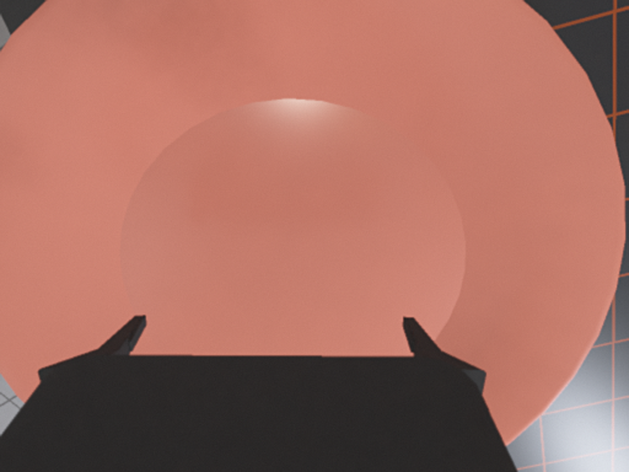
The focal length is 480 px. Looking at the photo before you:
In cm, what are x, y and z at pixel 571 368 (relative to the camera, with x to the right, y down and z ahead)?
(11.3, 5.8, 20.9)

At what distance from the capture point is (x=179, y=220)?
19.7cm

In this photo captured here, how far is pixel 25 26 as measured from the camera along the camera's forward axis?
147mm

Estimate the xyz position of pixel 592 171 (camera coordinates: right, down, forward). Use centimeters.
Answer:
(10.2, -2.4, 17.4)

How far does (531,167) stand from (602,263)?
0.05 metres

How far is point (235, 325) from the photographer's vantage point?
21.9 centimetres

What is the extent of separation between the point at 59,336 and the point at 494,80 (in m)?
0.20

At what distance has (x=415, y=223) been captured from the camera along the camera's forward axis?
0.20 m

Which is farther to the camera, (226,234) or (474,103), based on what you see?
(226,234)

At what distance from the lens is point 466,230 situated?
0.20 meters

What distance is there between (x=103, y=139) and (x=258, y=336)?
4.23 inches

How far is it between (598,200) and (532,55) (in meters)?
0.06

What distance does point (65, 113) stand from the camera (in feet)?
0.55

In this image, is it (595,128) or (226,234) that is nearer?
(595,128)

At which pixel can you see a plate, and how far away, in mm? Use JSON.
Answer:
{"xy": [306, 187], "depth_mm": 192}

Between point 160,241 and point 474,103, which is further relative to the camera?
point 160,241

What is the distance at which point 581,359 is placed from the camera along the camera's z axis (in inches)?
8.15

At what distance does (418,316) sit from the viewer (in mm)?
220
